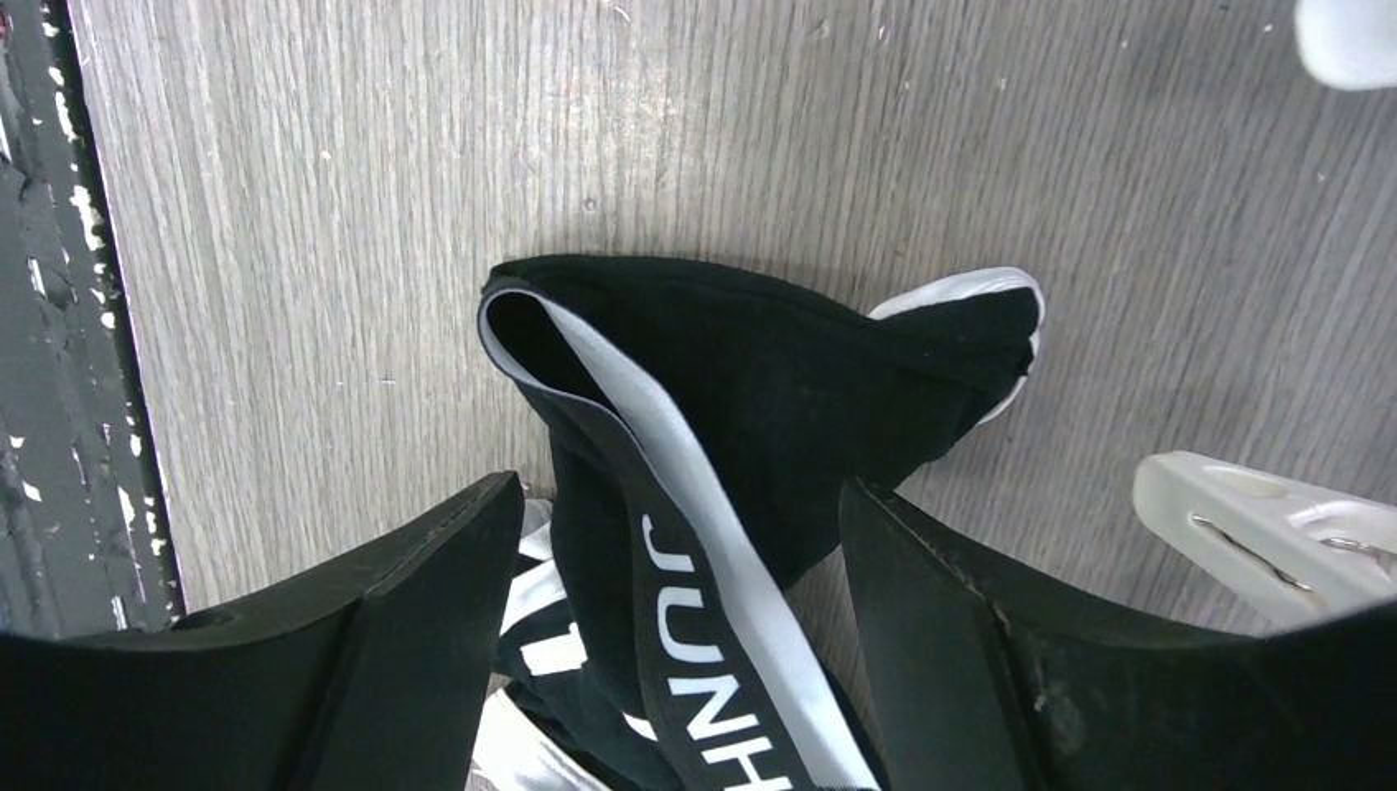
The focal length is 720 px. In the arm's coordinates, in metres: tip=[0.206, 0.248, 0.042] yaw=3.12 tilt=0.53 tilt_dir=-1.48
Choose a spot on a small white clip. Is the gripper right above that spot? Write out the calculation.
Small white clip: pixel (1292, 539)
Going straight down, the gripper lands at: (675, 490)
Offset right in the picture ~ 0.096 m
Offset up in the picture ~ 0.012 m (measured in the arm's xy plane; from this camera angle, the point appears below the landing spot)
Picture right, in the arm's axes = (cos(yaw), sin(yaw)) = (cos(3.12), sin(3.12)) = (-1.000, 0.022)
Picture up, in the arm's axes = (-sin(yaw), cos(yaw)) = (-0.022, -1.000)
Move = offset right * picture right + offset up * picture up = 0.096 * (-1.000, 0.022) + 0.012 * (-0.022, -1.000) = (-0.096, -0.010) m
New position = tip + move = (0.206, 0.248) + (-0.096, -0.010) = (0.110, 0.238) m
Distance to move = sqrt((-0.096)**2 + (-0.010)**2) = 0.097 m
Lined up (within 0.02 m)? 0.097 >= 0.02, so no
